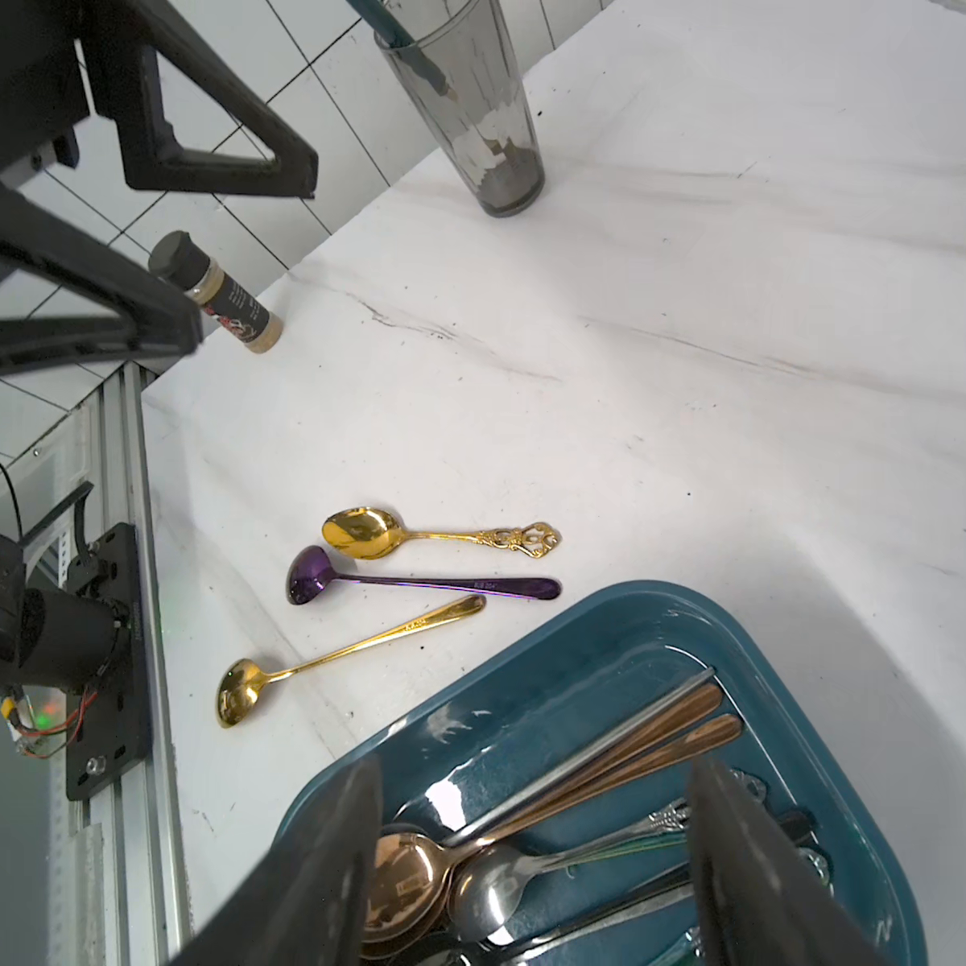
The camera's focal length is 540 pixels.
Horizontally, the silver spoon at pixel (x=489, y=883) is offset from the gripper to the left.
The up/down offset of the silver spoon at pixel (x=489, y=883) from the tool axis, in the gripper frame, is 0.181 m down.
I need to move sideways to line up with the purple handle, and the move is 0.003 m to the right.
